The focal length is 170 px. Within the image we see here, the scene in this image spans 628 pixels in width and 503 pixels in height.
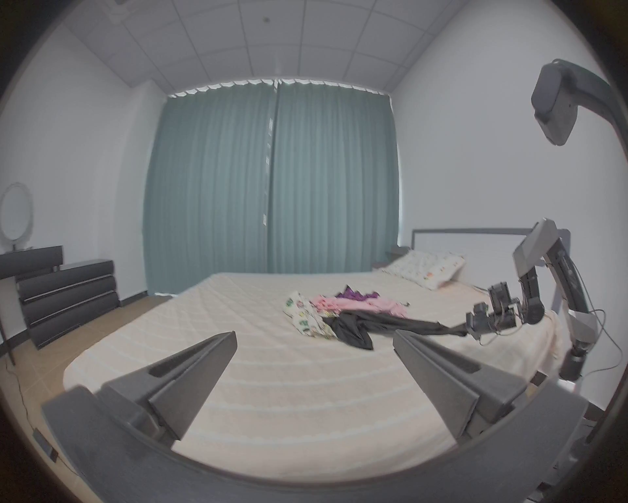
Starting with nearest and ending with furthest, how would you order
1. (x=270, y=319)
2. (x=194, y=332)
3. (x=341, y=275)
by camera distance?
(x=194, y=332) → (x=270, y=319) → (x=341, y=275)

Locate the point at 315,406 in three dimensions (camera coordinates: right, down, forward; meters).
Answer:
(0.005, 0.333, 0.286)

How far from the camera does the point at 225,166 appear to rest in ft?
5.532

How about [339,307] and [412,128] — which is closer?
[339,307]

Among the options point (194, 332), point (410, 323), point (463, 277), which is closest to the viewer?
point (194, 332)

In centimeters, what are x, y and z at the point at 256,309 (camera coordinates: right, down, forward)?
(-26.9, 27.7, 76.3)

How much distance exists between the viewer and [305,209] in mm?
1847

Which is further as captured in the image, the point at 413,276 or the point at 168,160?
the point at 168,160

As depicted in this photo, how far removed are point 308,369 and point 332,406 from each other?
0.431 ft

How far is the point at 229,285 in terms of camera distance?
1.123 m

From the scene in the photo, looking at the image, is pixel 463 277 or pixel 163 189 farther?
pixel 163 189

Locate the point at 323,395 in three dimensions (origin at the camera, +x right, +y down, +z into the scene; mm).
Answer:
(23, 330, 318)

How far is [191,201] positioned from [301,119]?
64.53 inches

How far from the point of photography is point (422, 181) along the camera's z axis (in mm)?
1533

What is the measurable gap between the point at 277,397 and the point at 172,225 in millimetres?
2186

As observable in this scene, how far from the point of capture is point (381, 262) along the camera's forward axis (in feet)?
6.740

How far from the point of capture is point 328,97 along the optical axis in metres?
1.763

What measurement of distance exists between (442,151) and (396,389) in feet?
6.061

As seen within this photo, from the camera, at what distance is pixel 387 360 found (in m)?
0.428

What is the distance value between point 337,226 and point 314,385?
66.99 inches

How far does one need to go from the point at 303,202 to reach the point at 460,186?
5.024ft

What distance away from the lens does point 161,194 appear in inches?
62.95

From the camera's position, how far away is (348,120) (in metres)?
1.821
